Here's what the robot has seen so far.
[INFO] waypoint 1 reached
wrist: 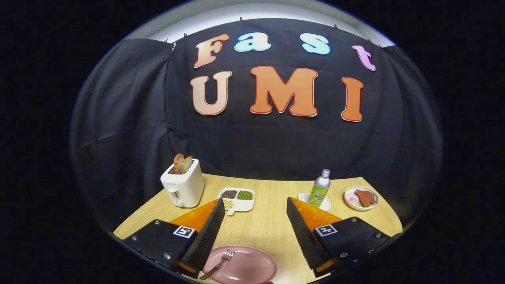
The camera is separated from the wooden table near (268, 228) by 35.4 centimeters.
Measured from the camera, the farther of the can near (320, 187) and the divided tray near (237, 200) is the divided tray.
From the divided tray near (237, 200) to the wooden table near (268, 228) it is 19.9 centimeters.
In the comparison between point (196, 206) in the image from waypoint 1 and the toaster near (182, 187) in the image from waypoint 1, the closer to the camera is the toaster near (182, 187) in the image from waypoint 1.
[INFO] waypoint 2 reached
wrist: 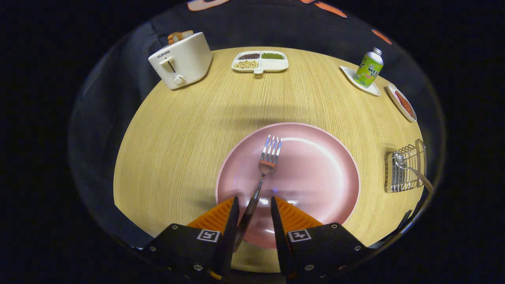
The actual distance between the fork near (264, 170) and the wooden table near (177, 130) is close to 20.2 centimeters.
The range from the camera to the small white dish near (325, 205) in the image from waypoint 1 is 43.5 centimeters.
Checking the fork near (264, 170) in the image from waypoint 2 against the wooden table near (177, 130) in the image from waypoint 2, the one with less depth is the fork.
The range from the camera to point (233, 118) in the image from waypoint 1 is 72.7 centimeters.
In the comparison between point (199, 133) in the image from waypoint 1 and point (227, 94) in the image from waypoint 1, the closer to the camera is point (227, 94) in the image from waypoint 1.
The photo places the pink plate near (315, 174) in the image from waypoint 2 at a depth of 18.0 centimeters.
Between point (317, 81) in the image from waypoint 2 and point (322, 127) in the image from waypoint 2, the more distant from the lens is point (317, 81) in the image from waypoint 2.
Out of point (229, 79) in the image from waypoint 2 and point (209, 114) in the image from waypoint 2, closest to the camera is point (209, 114) in the image from waypoint 2.
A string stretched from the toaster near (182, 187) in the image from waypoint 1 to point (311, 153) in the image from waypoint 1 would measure 66.7 centimeters.
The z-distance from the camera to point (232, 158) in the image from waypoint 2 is 17.3 centimeters.
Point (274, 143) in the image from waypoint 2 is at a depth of 19.7 centimeters.
